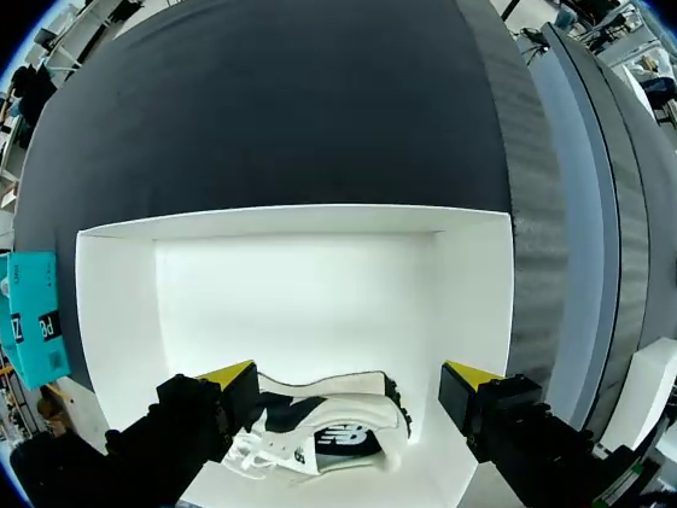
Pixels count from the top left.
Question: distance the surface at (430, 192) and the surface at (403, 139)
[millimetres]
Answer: approx 75 millimetres

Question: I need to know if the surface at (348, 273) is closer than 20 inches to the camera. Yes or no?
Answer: yes

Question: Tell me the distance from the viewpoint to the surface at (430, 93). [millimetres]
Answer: 291 millimetres or so.

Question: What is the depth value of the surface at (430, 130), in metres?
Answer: Maybe 0.289 metres.

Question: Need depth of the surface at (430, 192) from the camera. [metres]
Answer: Around 0.287 metres.

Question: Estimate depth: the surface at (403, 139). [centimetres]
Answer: Around 28.9 centimetres.

